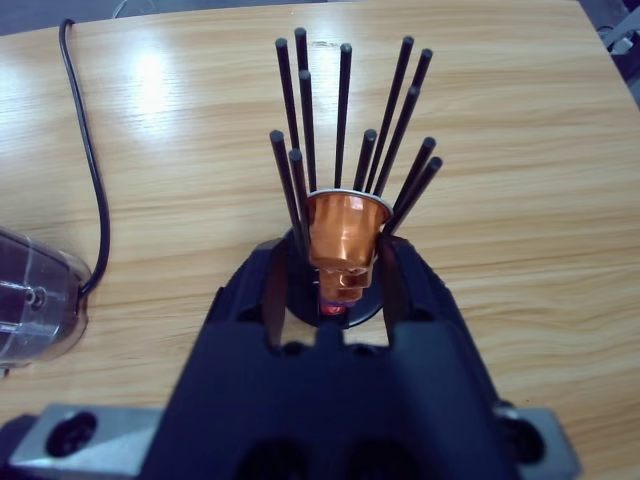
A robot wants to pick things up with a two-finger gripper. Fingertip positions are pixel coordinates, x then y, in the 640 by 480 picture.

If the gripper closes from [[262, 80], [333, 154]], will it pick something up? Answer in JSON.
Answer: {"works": true}

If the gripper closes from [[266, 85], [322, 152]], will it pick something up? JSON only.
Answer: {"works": true}

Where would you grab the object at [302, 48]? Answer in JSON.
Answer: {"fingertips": [[259, 81], [337, 153]]}

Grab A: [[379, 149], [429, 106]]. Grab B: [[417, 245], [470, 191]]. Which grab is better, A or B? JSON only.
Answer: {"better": "A", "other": "misses"}

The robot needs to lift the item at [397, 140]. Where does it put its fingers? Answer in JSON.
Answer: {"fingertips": [[363, 116], [438, 138]]}

